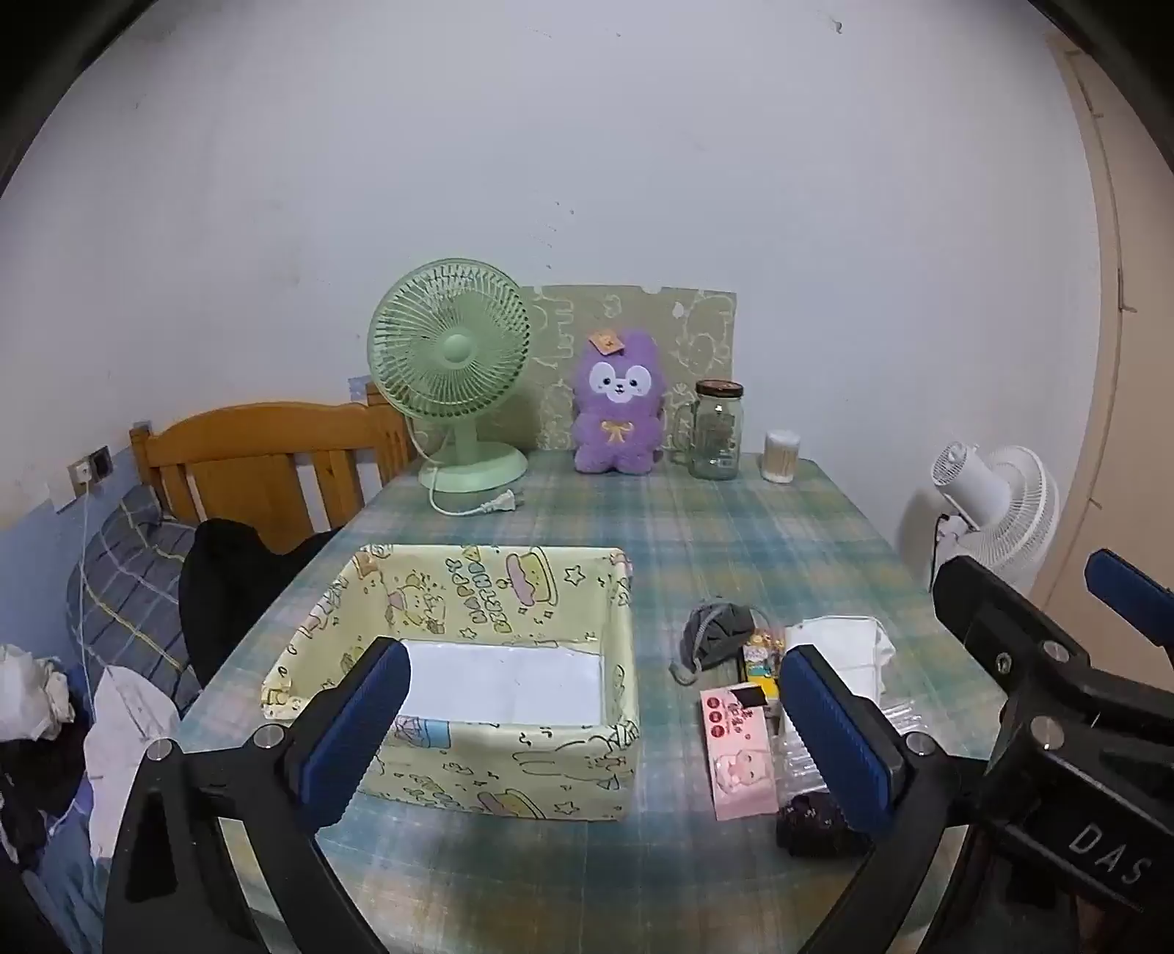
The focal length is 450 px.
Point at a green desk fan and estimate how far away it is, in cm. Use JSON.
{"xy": [450, 329], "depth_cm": 49.8}
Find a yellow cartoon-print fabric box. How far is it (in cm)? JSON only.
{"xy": [569, 597], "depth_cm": 31.8}
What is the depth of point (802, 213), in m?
0.571
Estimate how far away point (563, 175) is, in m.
0.569
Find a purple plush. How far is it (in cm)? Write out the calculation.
Position in the image: (617, 428)
Edge pixels: (575, 400), (661, 402)
Size in the image = √((661 − 575)² + (402 − 400)²) = 86 px
Physical size ≈ 13.0 cm
Depth = focal length × physical size ÷ size in the image = 450 × 13.0 ÷ 86 = 68.0 cm
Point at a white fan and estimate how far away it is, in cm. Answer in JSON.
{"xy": [968, 481], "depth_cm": 56.5}
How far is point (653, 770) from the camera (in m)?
0.254
